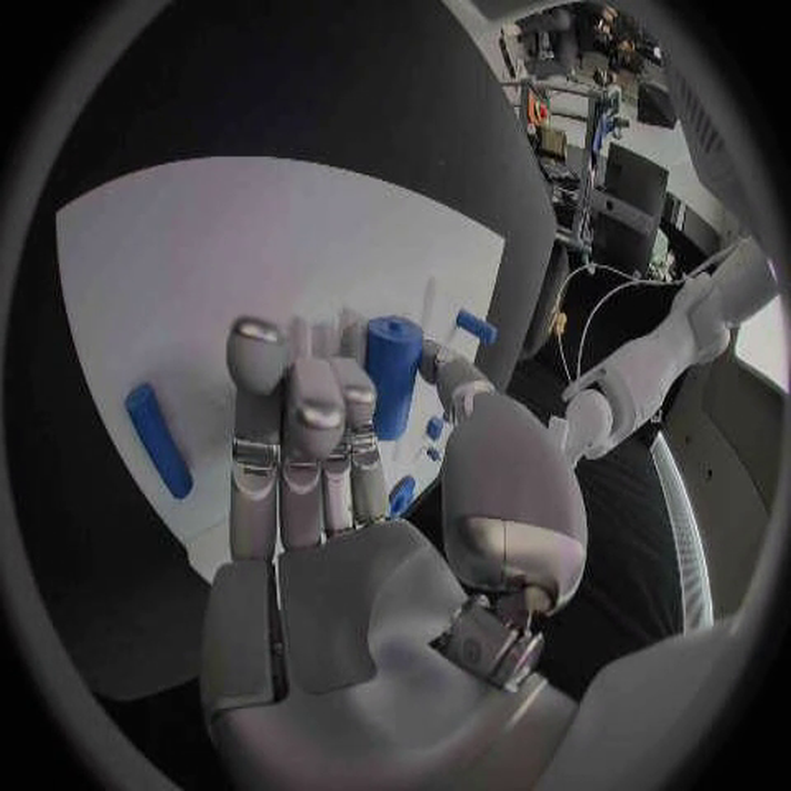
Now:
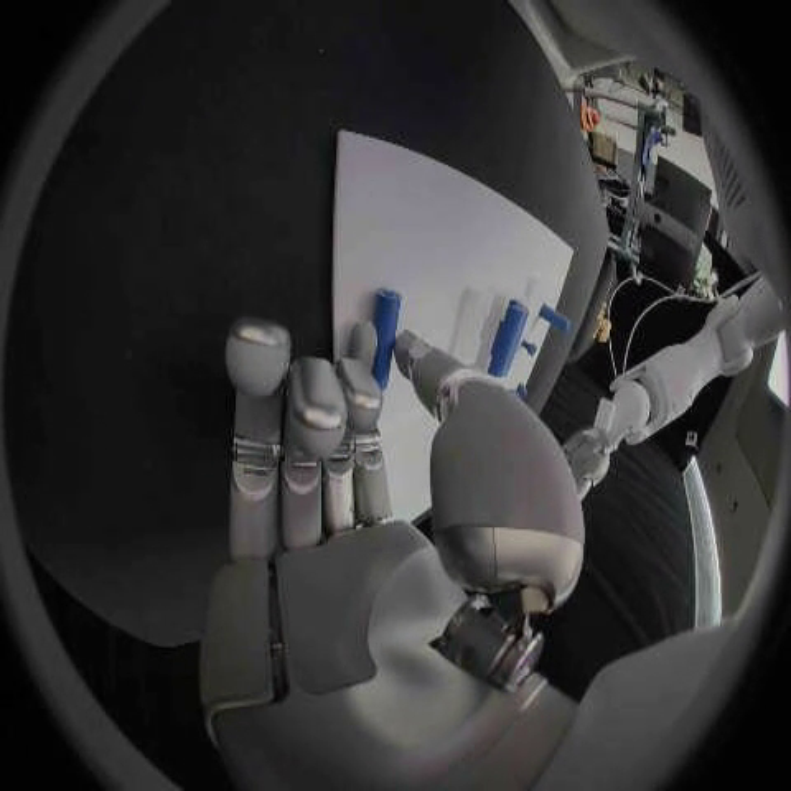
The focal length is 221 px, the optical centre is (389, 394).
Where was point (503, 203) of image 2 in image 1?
[347, 179]
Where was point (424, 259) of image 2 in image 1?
[197, 304]
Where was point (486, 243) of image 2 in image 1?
[320, 244]
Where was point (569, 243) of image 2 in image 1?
[499, 230]
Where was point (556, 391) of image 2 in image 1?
[514, 388]
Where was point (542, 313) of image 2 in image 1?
[461, 323]
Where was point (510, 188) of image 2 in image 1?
[362, 156]
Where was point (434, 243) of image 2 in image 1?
[208, 275]
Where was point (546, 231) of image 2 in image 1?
[452, 213]
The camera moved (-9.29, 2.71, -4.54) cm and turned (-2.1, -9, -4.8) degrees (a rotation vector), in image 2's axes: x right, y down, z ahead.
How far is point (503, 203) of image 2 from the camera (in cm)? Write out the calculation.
Same point in image 1: (347, 179)
Lens distortion: too large to triangulate
Estimated depth ≈ 14.2 cm
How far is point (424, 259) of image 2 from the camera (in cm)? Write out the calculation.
Same point in image 1: (197, 304)
Lens distortion: too large to triangulate
Estimated depth ≈ 13.0 cm
